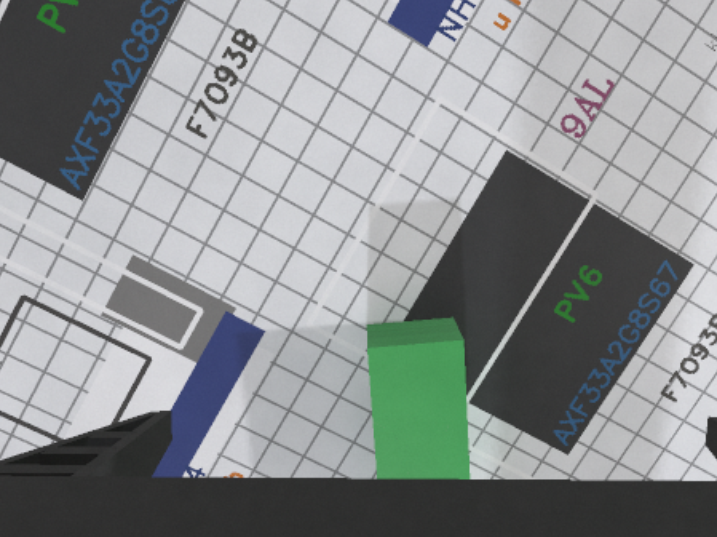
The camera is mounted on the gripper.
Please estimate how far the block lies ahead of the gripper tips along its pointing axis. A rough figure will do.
8 cm
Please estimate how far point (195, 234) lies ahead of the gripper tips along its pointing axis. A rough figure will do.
10 cm
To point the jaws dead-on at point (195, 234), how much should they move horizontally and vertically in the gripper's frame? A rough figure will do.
left 7 cm / up 2 cm
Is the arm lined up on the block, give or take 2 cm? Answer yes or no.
no
